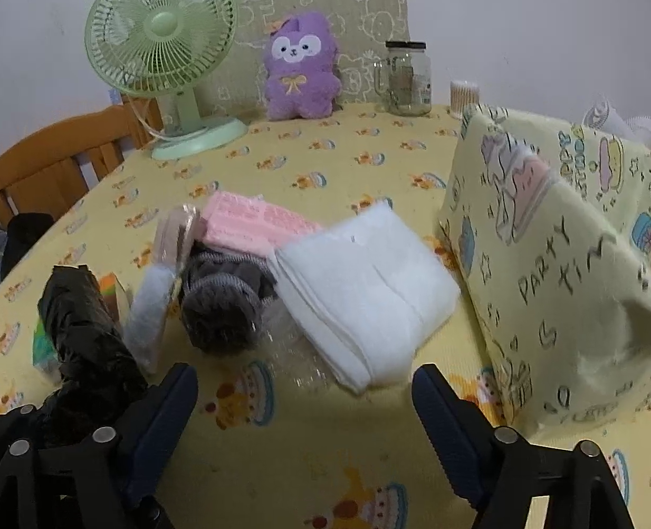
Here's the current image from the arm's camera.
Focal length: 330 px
Depth-wise, of the spot at pixel (241, 295) and the spot at pixel (196, 513), the nearer is the spot at pixel (196, 513).
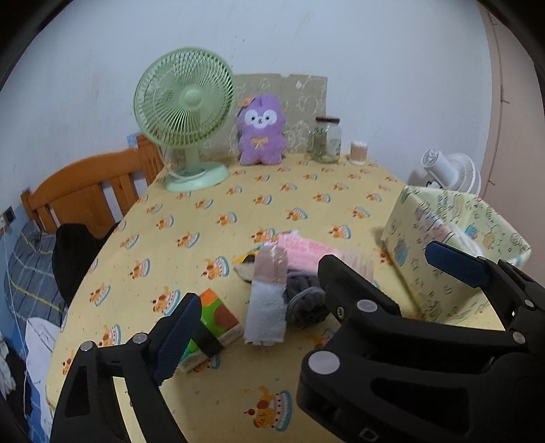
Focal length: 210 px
Depth-wise, of the spot at pixel (385, 109) and the spot at pixel (304, 197), the nearer is the spot at pixel (304, 197).
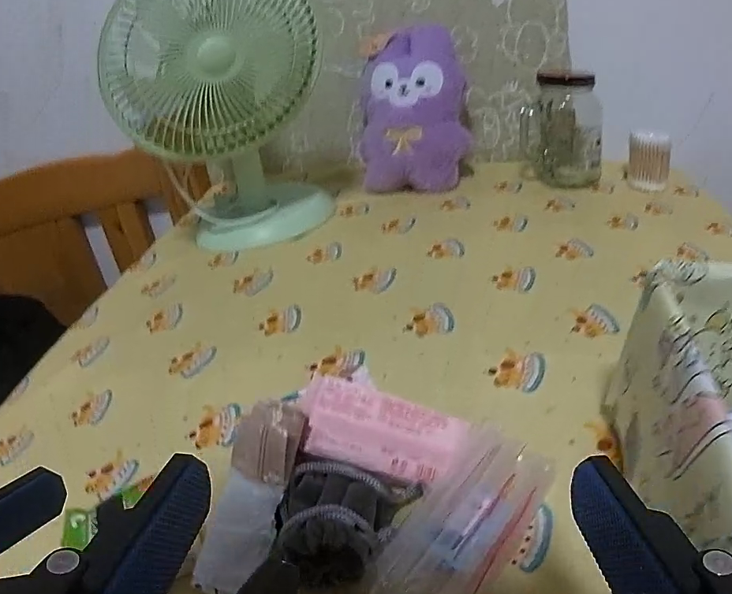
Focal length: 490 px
Depth-wise, of the spot at pixel (294, 510) and the spot at pixel (474, 257), the nearer is the spot at pixel (294, 510).
